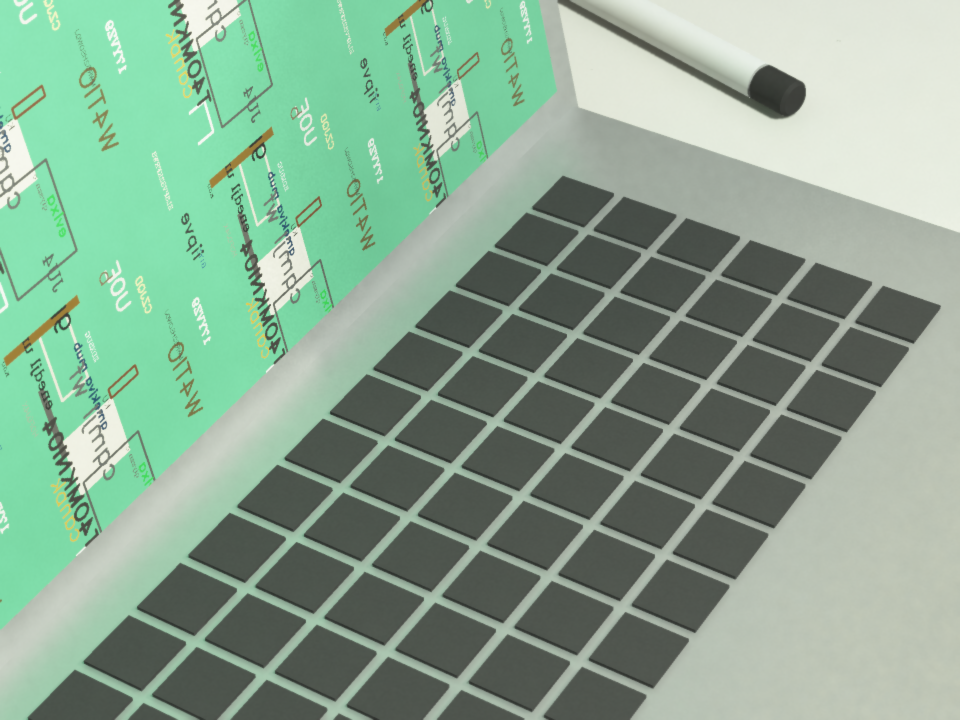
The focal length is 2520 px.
**what depth is point (x=370, y=330) at
Give it in m. A rough figure will do.**
0.64

**Is point (x=294, y=240) nearer to the point the photo was taken from than point (x=920, y=143)? Answer yes or no.**
yes

**If I'm looking through this camera, how far away is point (x=486, y=165), in m? A rough figure will do.**
0.68

**Which is the far one, point (x=841, y=188) or point (x=270, y=101)?**
point (x=841, y=188)

**how far apart point (x=270, y=101) and point (x=294, y=240)
Give it in m. A rough figure will do.**
0.04

**how about point (x=883, y=637), is it farther than 0.2 m from the camera
Answer yes or no.**
yes

